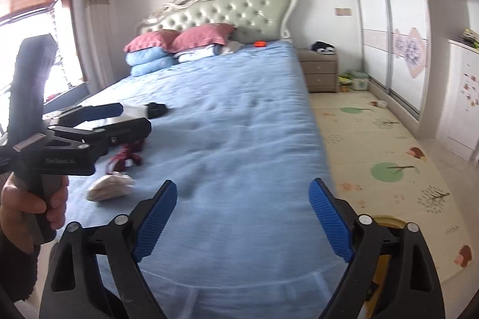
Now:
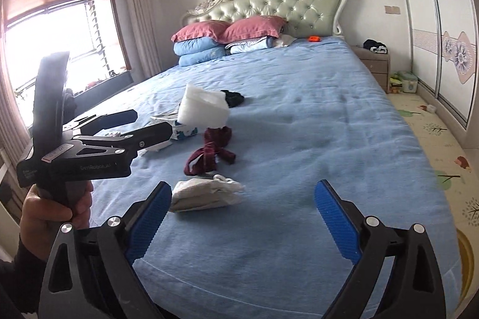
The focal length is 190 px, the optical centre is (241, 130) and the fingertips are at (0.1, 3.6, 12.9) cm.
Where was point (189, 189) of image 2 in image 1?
[99, 182]
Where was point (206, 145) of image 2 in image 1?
[122, 151]
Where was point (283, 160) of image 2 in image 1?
[174, 161]
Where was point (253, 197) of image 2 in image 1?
[142, 189]
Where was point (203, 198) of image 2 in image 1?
[108, 189]
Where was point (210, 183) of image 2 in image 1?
[111, 177]
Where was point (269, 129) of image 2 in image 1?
[175, 136]
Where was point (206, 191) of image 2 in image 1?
[109, 184]
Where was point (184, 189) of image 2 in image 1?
[96, 182]
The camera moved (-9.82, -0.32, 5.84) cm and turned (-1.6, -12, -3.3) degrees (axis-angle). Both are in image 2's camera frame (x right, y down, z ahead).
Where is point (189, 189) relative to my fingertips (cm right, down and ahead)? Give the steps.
Same point in image 1: (99, 182)
Lens distortion: too large to triangulate
Depth by eye ≈ 17.1 cm
Right of the camera ≈ -5.0 cm
Down from the camera ≈ 5.6 cm
Offset = (right, down, depth) − fingertips = (-5.0, 5.6, 17.1) − (0.1, 3.6, 12.9) = (-5.1, 2.0, 4.2) cm
Would closing now pinch that exact spot? no
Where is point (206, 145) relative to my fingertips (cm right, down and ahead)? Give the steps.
Same point in image 1: (122, 151)
Lens distortion: too large to triangulate
Depth by eye ≈ 27.3 cm
Right of the camera ≈ -5.2 cm
Down from the camera ≈ 2.1 cm
Offset = (right, down, depth) − fingertips = (-5.2, 2.1, 27.3) − (0.1, 3.6, 12.9) = (-5.3, -1.5, 14.4) cm
Would closing now pinch that exact spot? no
